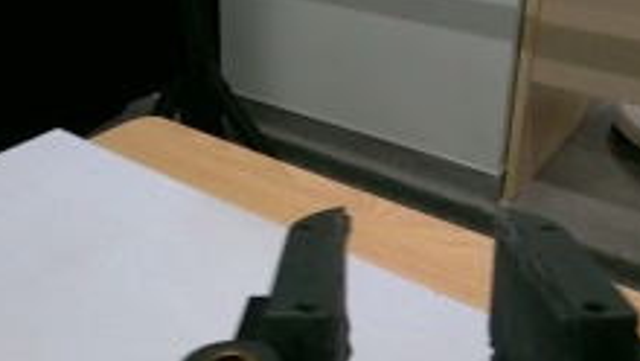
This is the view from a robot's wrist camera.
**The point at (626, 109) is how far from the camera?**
Maybe 5.7 ft.

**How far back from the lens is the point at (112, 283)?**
1.4 ft from the camera.

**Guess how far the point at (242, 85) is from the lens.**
Somewhere near 6.6 ft.

